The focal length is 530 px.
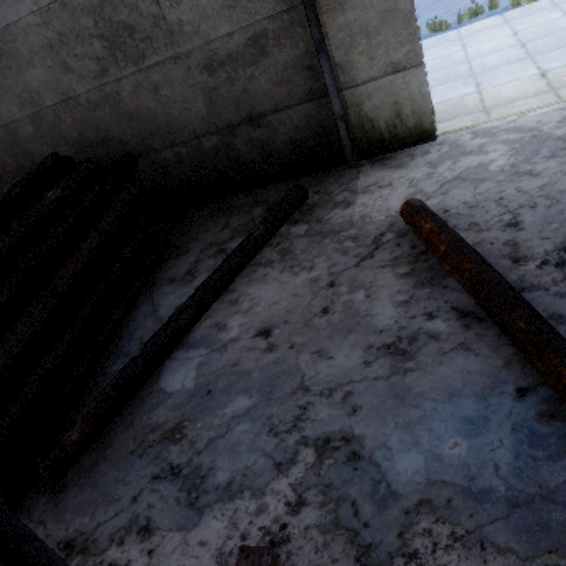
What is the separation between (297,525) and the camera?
386cm

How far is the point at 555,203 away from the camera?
6185 mm

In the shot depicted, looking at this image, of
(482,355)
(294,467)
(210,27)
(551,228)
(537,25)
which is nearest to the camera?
(294,467)

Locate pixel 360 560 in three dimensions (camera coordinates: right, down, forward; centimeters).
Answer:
(52, 188, 351)

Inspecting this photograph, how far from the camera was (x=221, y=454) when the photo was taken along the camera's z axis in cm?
468

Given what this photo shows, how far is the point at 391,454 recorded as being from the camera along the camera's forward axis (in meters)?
4.13

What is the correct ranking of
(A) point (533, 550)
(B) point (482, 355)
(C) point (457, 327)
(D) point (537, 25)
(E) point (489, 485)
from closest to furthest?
(A) point (533, 550) → (E) point (489, 485) → (B) point (482, 355) → (C) point (457, 327) → (D) point (537, 25)

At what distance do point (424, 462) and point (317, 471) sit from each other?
84cm

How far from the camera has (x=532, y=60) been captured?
34.1 ft

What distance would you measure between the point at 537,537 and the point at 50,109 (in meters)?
9.59

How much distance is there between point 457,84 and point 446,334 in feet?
24.0

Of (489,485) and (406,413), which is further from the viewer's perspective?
(406,413)

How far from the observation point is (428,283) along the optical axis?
5.76 metres

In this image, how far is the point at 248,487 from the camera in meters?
4.28

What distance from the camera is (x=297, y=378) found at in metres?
5.18

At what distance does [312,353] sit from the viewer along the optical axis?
5418 millimetres

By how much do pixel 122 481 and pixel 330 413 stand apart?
2064mm

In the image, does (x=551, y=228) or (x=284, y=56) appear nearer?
(x=551, y=228)

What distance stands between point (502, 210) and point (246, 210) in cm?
412

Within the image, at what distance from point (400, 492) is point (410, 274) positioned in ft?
8.99

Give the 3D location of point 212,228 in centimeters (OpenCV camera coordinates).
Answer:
(-122, -89, 890)

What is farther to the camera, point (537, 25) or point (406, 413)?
point (537, 25)

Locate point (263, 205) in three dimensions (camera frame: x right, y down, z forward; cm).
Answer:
(-36, -127, 895)
